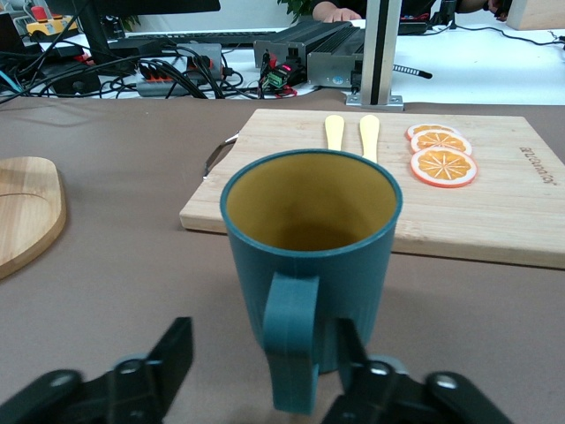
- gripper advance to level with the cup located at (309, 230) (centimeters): 5.4
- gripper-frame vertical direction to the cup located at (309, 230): up
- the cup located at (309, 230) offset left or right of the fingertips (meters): right by 0.025
